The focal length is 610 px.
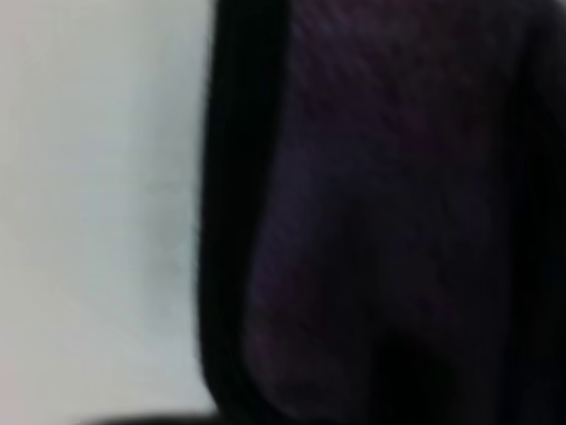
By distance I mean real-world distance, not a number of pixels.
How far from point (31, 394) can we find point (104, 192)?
6.0 centimetres

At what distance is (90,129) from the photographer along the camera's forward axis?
118 mm

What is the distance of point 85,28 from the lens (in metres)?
0.11

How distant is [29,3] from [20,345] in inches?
3.12

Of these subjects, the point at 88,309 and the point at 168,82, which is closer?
the point at 168,82

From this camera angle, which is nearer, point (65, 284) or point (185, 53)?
point (185, 53)

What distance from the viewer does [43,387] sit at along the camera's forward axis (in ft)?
0.49

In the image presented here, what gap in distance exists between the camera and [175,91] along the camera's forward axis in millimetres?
114

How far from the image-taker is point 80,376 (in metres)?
0.15

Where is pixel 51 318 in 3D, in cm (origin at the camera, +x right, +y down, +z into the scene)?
(-5.3, 2.4, 14.0)

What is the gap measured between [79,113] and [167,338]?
5.6cm

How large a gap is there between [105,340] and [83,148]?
0.05m

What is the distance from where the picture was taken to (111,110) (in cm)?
11.6

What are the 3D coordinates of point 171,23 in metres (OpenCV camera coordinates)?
(-0.020, -0.033, 0.109)

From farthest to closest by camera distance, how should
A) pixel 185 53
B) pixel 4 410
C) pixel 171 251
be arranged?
pixel 4 410
pixel 171 251
pixel 185 53

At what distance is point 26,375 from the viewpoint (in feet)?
0.48

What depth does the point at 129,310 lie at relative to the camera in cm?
14.0

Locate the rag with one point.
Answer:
(405, 201)
